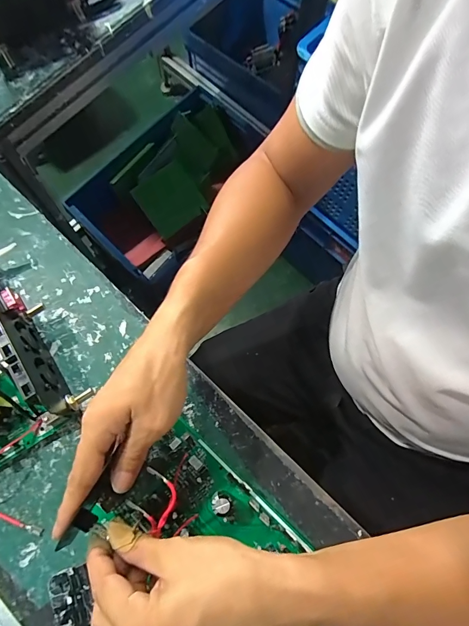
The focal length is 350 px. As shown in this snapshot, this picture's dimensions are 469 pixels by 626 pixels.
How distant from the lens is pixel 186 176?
1.04 meters

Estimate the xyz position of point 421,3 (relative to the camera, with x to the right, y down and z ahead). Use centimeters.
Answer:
(9.9, -16.3, 22.6)

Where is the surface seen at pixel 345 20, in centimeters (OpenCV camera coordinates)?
(6.8, -18.0, 25.9)

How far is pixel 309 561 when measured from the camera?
198 millimetres

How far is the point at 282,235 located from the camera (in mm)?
381

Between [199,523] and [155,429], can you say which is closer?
[155,429]

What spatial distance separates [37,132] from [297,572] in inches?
22.94

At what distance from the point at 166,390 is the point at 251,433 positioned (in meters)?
0.13

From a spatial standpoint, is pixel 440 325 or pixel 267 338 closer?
pixel 440 325

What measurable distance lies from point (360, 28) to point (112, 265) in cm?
103.5

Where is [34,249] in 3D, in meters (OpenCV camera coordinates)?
(-0.225, -0.065, 0.382)

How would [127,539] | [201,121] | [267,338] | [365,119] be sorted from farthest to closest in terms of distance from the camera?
[201,121], [267,338], [365,119], [127,539]

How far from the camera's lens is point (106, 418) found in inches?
8.68

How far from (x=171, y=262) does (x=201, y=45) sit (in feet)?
2.20

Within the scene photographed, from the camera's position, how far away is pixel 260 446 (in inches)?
12.72

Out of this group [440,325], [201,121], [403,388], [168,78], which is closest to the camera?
[440,325]

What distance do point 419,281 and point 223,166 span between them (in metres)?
0.90

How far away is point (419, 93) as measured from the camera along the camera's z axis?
9.13 inches

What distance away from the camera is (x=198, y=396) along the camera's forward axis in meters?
0.34

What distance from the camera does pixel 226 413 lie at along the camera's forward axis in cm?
33.3

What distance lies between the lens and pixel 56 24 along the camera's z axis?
0.47 m

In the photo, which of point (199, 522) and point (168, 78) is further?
point (168, 78)

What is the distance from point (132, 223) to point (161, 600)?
1044 mm
